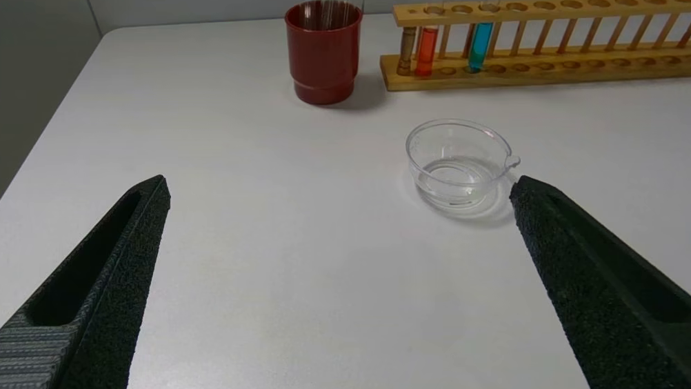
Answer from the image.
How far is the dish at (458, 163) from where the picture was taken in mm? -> 436 mm
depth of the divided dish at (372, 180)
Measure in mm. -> I'd need a view that shows the divided dish, and this one doesn't.
